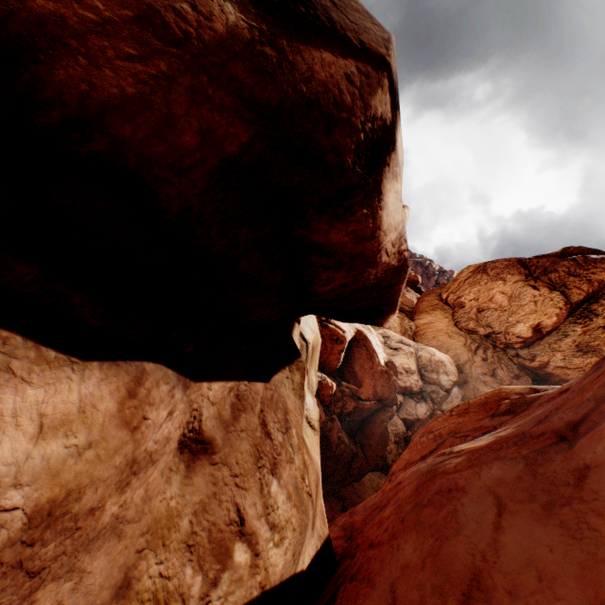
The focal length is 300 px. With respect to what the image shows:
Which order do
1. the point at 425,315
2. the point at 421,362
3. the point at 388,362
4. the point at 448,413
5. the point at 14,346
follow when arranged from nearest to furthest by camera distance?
1. the point at 14,346
2. the point at 448,413
3. the point at 388,362
4. the point at 421,362
5. the point at 425,315

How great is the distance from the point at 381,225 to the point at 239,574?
3.50 metres

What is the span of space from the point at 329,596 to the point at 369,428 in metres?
19.9

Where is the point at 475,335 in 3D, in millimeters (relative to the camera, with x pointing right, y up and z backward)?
(21898, -4117, -38188)

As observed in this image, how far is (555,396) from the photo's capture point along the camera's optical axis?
25.6 feet

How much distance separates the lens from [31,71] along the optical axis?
4.38 feet

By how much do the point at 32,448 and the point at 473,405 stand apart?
1202 centimetres

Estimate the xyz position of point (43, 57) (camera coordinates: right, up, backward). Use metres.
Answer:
(-1.14, 1.07, -1.32)

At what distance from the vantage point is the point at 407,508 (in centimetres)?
430

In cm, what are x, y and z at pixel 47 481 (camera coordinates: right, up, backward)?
(-133, -94, -158)

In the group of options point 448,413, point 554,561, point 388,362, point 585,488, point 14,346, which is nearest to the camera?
point 14,346

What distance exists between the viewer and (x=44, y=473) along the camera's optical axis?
5.17ft

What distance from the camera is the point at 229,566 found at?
2.84 m

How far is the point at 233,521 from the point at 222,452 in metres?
0.64

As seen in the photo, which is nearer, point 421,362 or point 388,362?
point 388,362

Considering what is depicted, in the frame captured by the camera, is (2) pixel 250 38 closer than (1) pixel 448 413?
Yes

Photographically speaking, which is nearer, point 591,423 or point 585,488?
point 585,488

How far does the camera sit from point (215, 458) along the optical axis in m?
3.18

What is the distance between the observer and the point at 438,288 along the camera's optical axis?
44094 mm

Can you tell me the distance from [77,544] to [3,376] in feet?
3.85

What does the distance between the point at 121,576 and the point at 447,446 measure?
8.66 m

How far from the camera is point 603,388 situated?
4098mm

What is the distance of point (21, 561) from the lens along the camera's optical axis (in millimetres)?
1533
